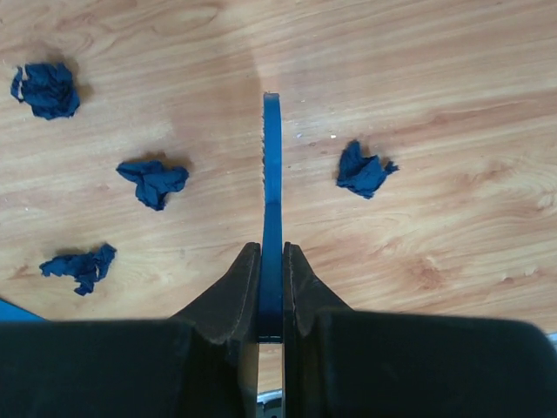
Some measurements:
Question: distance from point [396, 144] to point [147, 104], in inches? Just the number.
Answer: 7.4

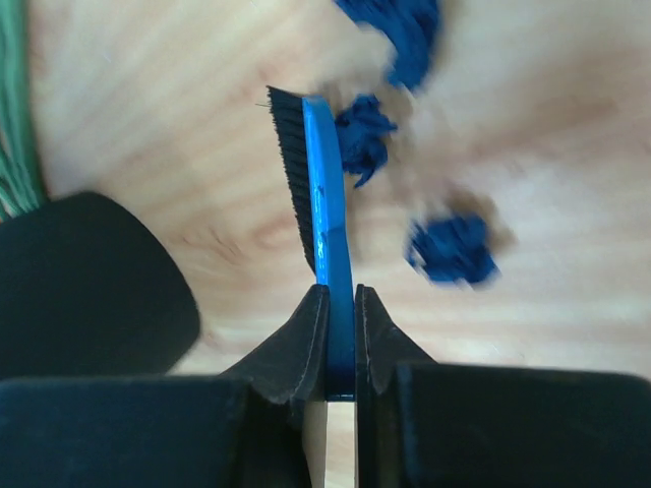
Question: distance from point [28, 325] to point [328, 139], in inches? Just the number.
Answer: 10.7

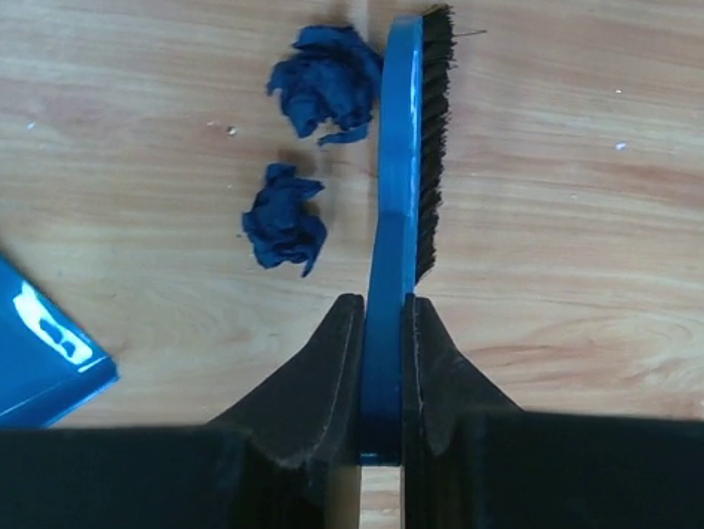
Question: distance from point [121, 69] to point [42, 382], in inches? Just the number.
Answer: 5.4

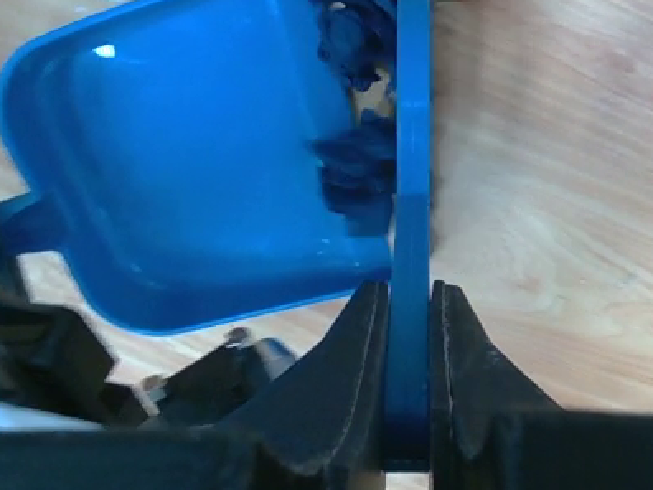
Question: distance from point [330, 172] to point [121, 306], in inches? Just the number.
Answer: 3.8

